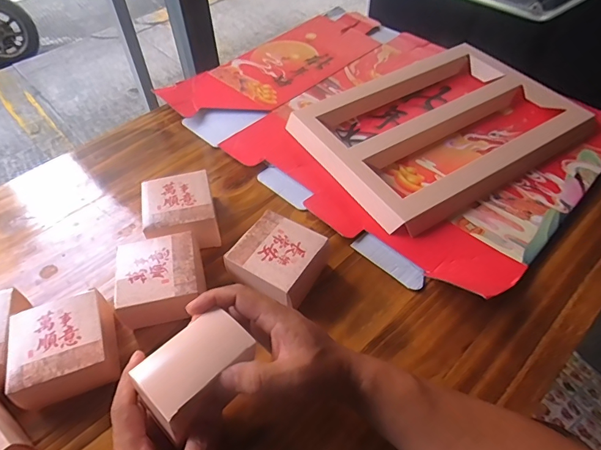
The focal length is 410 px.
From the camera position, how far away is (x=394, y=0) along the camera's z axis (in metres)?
1.58

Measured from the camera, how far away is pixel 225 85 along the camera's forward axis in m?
0.74

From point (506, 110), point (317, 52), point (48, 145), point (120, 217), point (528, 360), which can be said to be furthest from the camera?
point (48, 145)

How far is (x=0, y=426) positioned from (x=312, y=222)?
384 millimetres

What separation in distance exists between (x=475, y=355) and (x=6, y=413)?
47.2 cm

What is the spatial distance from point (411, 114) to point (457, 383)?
0.44 m

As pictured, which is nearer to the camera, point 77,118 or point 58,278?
point 58,278

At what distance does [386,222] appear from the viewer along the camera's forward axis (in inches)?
20.69

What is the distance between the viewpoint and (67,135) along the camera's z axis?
197.1cm

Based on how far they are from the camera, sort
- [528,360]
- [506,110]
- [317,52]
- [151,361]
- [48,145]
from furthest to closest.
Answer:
[48,145], [317,52], [506,110], [528,360], [151,361]

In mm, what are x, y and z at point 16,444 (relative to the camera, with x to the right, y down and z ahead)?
(-242, 188, 339)

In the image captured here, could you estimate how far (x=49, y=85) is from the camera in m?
2.28

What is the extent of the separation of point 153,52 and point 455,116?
7.735 feet

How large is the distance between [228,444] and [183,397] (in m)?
0.13

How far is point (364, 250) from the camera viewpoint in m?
0.52

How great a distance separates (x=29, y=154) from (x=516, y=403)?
7.009 feet

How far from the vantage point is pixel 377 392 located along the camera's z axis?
1.079 feet

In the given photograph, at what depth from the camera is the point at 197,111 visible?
692mm

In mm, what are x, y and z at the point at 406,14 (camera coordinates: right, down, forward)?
(410, -811, 1585)

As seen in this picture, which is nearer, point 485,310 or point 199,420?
point 199,420

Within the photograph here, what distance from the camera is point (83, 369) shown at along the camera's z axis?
37.2 centimetres

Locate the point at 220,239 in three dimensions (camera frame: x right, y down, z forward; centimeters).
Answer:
(-10.4, 1.9, 52.5)

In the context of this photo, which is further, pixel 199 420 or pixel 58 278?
pixel 58 278
